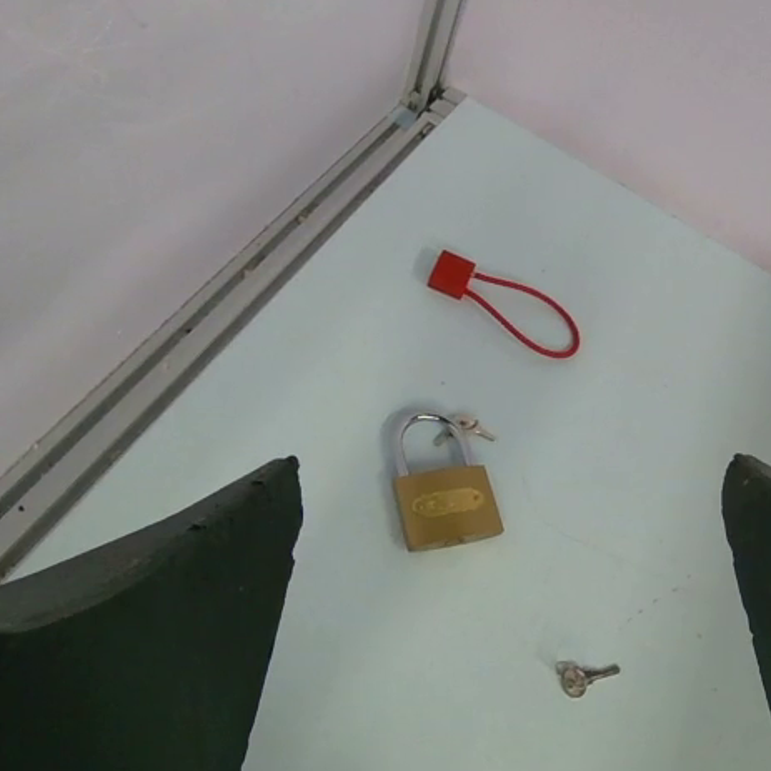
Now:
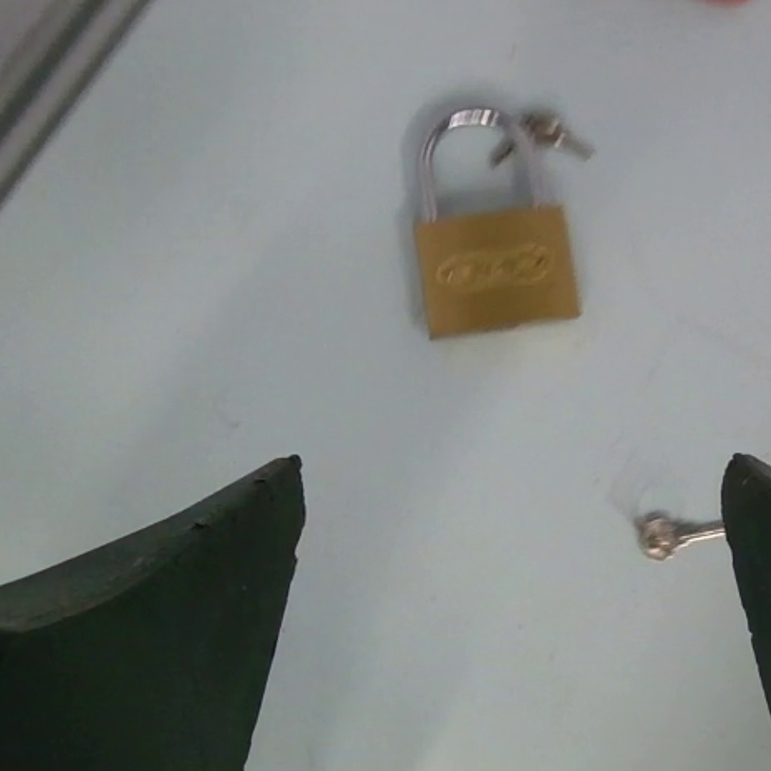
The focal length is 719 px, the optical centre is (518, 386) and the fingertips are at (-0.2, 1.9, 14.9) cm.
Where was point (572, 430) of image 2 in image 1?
[505, 609]
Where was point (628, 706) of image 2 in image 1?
out of view
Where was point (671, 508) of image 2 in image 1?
[578, 659]
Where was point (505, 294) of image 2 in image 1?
[457, 517]
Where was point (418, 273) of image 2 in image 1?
[397, 511]
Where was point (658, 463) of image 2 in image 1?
[565, 629]
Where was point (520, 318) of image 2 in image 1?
[466, 534]
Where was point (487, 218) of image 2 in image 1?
[440, 472]
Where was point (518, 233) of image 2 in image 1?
[460, 481]
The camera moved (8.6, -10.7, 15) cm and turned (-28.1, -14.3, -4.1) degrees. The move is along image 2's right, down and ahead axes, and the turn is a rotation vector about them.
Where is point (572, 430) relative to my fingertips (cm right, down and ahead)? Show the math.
In image 1: (505, 609)
Lens distortion: small
With the camera's turn undone = (505, 609) rotated by (28.1, 14.3, 4.1) degrees = (686, 253)
Shift in y = 253 - 430 = -177 px
Pixels from centre = 253 - 386 = -133 px
Depth = (focal length · move down - pixels from centre · move ahead) / shift = (719 · (-10.7) - (-133) · 15) / (-177) = (-7693.3 - (-1995)) / (-177) = -5698.3 / (-177) = 32.2 cm
Right of the camera = (x - centre x) · depth / focal length = (572 - 518) · 32.2 / 719 = 2.4 cm
Down from the camera = (y - centre y) · depth / focal length = (430 - 386) · 32.2 / 719 = 2.0 cm
Offset = (right, down, depth) - fingertips = (2.4, 2.0, 32.2) - (-0.2, 1.9, 14.9) = (2.6, 0.1, 17.3) cm
If I closed now, would that point be between the fingertips? no
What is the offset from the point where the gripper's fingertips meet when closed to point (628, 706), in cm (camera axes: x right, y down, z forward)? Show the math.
In image 1: out of view, so can't triangulate
Estimated depth ≈ 32.0 cm
Right of the camera = (x - centre x) · depth / focal length = (628 - 518) · 32.0 / 719 = 4.9 cm
Down from the camera = (y - centre y) · depth / focal length = (706 - 386) · 32.0 / 719 = 14.2 cm
Offset = (right, down, depth) - fingertips = (4.9, 14.2, 32.0) - (-0.2, 1.9, 14.9) = (5.1, 12.3, 17.1) cm
If I closed now, would that point be between the fingertips? no
